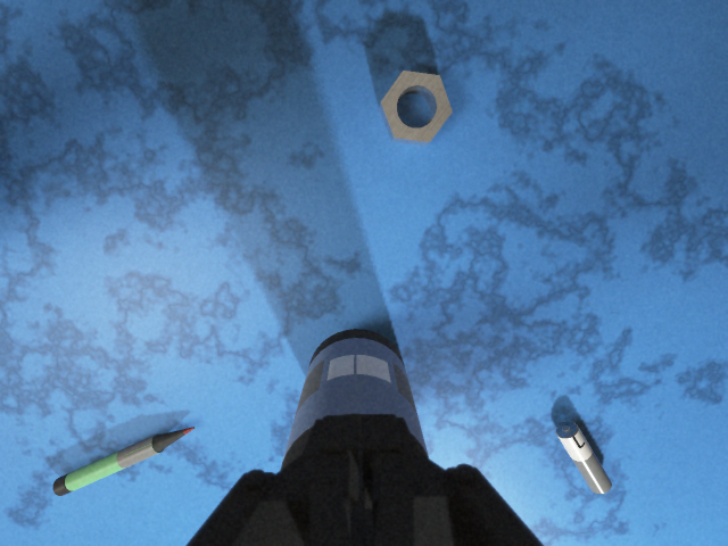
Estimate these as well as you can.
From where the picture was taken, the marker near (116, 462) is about 9.5 in away.
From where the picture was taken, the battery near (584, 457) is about 9.6 in away.
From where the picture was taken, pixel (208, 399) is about 9.7 in away.
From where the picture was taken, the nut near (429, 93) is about 7.7 in away.
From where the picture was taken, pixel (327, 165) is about 8.5 in away.
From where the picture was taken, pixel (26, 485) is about 10.1 in away.
